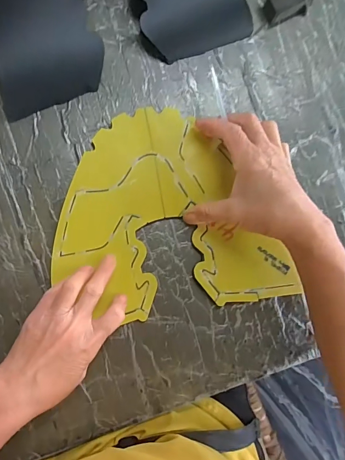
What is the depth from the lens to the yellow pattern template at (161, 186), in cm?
37.1
